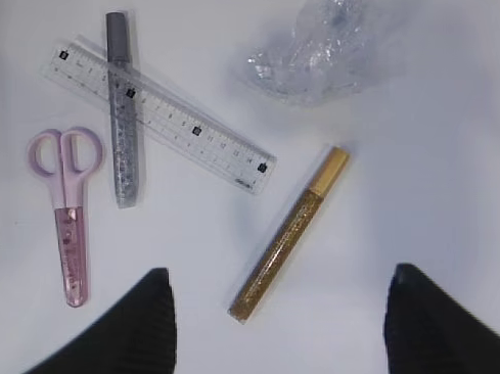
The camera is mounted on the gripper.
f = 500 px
Input: Would turning the camera left swing it away from or toward the pink scissors?
a. away from
b. toward
Output: b
Input: Would the NumPy slice img[:, :img.shape[1] // 2] include the pink scissors?
a. yes
b. no
Output: a
